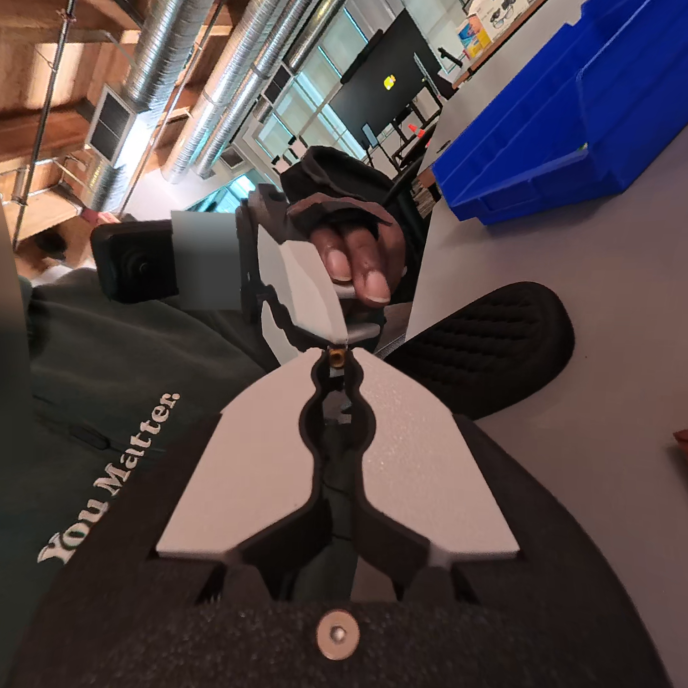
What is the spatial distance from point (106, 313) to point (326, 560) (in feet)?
0.914

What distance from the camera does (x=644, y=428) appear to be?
16.9 centimetres

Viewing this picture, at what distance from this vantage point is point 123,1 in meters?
3.705

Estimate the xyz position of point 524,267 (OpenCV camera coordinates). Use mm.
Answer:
(168, -68, 352)

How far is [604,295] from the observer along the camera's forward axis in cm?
25.1

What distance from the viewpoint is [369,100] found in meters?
4.919

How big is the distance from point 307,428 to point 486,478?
0.043 metres

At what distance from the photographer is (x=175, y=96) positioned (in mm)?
4492

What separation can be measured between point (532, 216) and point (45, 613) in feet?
1.567

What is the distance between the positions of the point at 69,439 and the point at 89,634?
23.4 cm

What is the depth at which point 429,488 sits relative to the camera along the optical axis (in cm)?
7.3

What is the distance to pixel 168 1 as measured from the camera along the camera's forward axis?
316.4cm

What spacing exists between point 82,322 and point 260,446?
0.290 metres

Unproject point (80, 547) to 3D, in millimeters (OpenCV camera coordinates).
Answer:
(-46, 36, 60)

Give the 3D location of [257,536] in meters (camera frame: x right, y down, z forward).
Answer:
(-0.016, 0.035, 0.062)

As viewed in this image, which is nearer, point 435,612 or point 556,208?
point 435,612

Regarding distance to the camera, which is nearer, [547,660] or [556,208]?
[547,660]

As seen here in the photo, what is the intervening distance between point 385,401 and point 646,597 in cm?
12.4

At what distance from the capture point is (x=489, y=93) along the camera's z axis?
3.035ft

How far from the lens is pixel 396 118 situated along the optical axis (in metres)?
5.168
